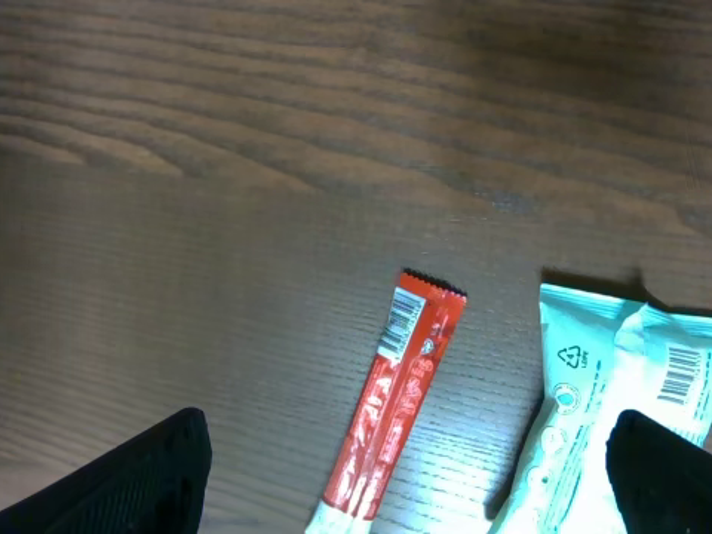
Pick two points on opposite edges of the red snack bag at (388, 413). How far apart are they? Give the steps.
True size ≈ 2.9 cm
Opposite edges: (358, 402), (413, 422)
Apparent size = √((413 - 358)² + (422 - 402)²) = 59 px
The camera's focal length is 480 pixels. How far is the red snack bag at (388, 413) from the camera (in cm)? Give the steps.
Distance = focal length · true size / apparent size = 480 · 2.9 / 59 = 23.6 cm
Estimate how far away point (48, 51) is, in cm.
25.9
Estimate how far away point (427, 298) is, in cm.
22.7
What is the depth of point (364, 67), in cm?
22.8
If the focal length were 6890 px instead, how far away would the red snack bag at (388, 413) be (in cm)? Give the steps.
Distance = focal length · true size / apparent size = 6890 · 2.9 / 59 = 338.7 cm
